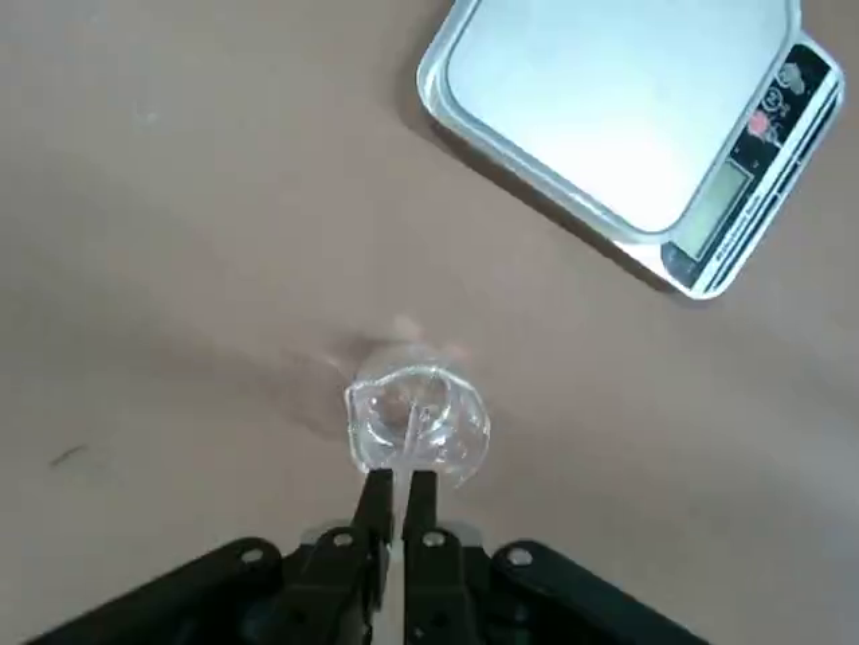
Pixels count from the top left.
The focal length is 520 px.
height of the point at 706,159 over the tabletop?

37 mm

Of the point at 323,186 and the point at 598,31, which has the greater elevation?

the point at 598,31

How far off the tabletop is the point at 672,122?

37 mm

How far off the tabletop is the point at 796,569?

0 mm

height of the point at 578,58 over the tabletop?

36 mm

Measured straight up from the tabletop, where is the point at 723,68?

37 mm

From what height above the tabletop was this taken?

278 mm

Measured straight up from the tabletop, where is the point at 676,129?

37 mm

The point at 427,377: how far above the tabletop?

18 mm

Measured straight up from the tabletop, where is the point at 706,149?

37 mm

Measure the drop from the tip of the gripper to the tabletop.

133 mm

